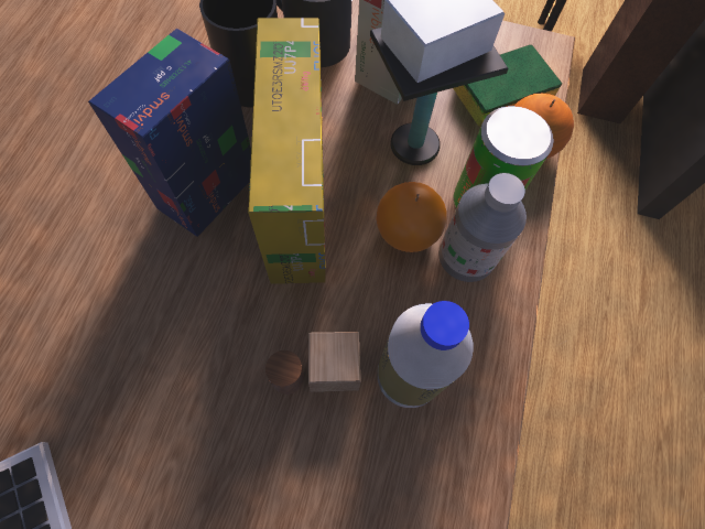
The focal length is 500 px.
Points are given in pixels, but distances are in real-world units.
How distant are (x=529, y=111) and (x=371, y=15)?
0.199 meters

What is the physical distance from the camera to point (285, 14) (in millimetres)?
585

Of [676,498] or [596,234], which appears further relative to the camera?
[596,234]

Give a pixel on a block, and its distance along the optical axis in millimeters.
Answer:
(438, 32), 405 millimeters

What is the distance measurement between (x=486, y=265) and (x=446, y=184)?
12.9 cm

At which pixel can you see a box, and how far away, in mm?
[288, 151], 398 mm

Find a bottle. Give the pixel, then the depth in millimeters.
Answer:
[483,228], 431 millimeters

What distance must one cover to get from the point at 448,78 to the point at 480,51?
4.0 cm

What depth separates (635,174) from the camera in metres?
1.684

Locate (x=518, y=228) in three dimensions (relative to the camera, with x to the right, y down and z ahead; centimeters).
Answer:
(14.6, -3.1, 43.6)

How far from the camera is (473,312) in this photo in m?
0.507

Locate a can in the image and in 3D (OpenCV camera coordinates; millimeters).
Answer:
(506, 149), at (136, -102, 440)

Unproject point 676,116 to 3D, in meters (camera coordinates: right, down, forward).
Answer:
(1.000, -0.457, 1.531)

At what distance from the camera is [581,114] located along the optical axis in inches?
69.84

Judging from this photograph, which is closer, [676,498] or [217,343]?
[217,343]

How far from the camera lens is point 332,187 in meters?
0.560

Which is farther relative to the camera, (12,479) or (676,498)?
(676,498)

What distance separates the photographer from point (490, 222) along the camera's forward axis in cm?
42.6

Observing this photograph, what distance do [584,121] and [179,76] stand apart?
1711 mm

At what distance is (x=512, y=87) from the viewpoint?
590mm

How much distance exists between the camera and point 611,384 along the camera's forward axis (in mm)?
1395
